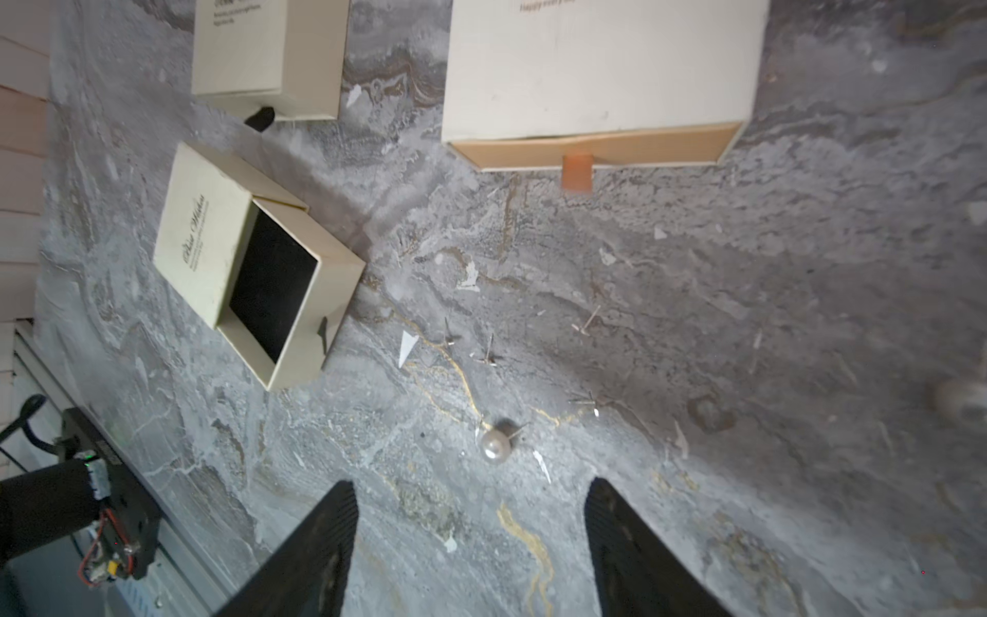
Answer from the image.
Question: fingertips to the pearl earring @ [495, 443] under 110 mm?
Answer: Yes

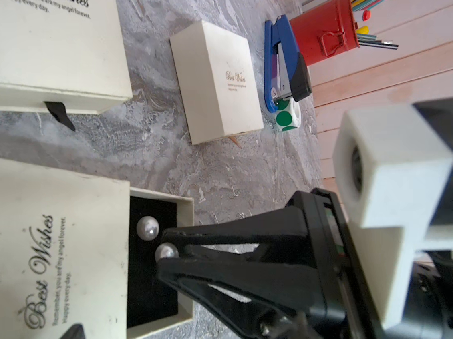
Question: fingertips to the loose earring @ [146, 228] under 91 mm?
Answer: Yes

